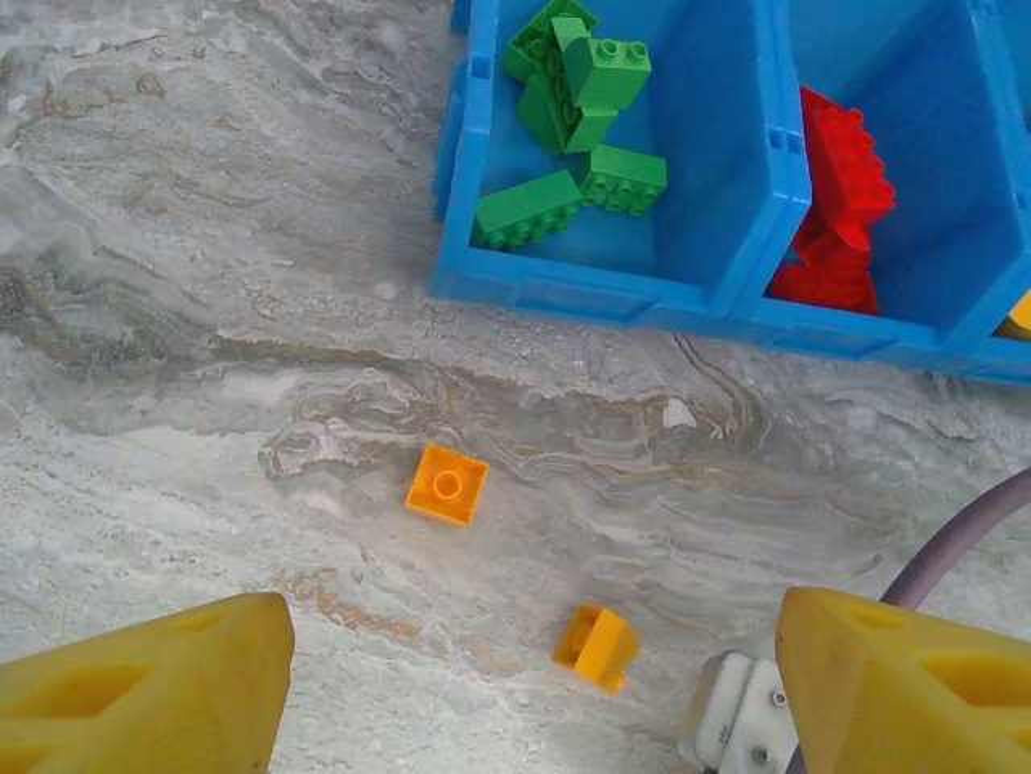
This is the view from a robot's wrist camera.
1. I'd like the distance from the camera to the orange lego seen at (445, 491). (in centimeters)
Approx. 30.2 cm.
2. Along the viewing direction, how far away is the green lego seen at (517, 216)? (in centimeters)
Approx. 33.5 cm.
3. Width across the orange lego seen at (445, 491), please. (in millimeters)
Approx. 31 mm.
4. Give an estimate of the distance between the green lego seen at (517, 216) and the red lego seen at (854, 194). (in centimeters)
Approx. 18.1 cm.
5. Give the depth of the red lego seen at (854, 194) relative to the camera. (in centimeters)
Approx. 33.7 cm.
